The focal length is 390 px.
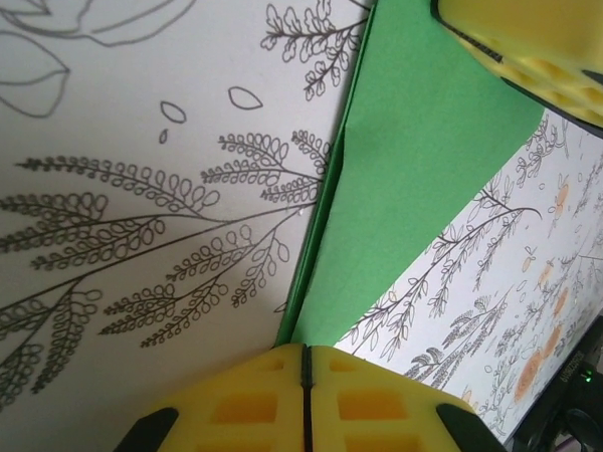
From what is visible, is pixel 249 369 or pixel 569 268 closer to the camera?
pixel 249 369

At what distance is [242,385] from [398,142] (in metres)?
0.066

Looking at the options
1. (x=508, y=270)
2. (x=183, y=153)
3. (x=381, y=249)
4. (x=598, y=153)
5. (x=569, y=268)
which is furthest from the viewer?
(x=569, y=268)

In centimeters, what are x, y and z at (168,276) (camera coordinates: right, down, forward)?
(-2.3, 0.9, 6.8)

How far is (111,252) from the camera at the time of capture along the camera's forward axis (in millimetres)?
60

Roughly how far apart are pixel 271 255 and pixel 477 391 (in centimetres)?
17.7

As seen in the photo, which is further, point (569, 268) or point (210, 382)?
point (569, 268)

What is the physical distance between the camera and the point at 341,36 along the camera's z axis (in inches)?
3.04

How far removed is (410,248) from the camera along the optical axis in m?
0.117

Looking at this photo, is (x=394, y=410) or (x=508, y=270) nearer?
(x=394, y=410)

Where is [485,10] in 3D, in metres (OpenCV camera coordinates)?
(0.039, -0.046, 0.082)

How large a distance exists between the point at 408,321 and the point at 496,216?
59mm

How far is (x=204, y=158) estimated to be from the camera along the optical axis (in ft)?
0.216

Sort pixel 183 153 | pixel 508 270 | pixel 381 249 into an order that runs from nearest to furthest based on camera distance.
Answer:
pixel 183 153 → pixel 381 249 → pixel 508 270

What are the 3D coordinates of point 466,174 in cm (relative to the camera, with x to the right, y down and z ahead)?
(5.3, -1.7, 12.6)

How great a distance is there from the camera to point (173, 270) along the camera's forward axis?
6.8 cm

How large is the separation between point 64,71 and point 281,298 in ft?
0.193

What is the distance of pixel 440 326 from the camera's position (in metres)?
0.150

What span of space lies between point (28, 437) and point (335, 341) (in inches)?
2.68

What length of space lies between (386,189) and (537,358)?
0.813 feet

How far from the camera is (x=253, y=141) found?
7.1 cm

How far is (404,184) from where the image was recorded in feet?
0.343

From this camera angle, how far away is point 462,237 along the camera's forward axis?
0.140 meters
